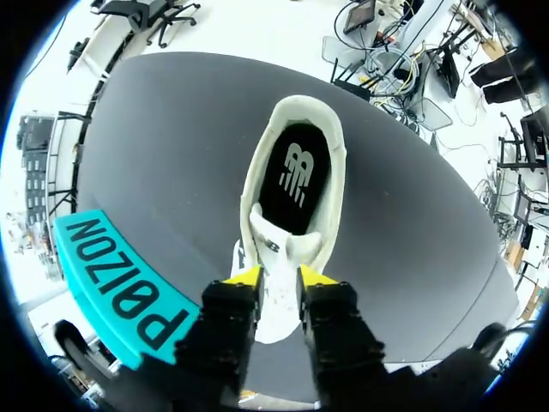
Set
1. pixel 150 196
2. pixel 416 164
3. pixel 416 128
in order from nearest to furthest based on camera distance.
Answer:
pixel 416 164 → pixel 150 196 → pixel 416 128

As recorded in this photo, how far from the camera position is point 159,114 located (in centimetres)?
23.6

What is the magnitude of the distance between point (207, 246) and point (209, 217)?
0.147 ft

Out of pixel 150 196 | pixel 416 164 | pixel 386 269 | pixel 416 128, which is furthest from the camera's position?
pixel 416 128

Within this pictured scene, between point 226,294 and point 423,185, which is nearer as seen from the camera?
point 226,294

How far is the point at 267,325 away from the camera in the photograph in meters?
0.178

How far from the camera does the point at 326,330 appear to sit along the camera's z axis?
0.197 ft

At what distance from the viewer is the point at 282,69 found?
20.3 cm

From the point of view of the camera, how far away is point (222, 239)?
9.42 inches

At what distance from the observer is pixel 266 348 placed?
0.839 ft

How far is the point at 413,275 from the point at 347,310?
0.236 meters

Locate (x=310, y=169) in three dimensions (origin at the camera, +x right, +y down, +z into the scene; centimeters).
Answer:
(3.2, -3.2, 17.4)

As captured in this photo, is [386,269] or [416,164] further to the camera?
[386,269]

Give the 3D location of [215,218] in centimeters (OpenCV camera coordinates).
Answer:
(-8.4, 2.2, 23.7)

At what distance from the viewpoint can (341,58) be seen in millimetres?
650

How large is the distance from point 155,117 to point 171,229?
0.198 meters

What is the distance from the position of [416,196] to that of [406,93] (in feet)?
2.931

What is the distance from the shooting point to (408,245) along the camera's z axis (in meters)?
0.204

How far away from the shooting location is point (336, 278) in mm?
223

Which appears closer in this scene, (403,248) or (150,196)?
(403,248)

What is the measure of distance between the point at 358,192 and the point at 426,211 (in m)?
0.118

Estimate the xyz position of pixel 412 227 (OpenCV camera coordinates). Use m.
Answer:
(0.189, 0.036, 0.201)

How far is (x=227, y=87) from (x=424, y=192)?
12.53 inches
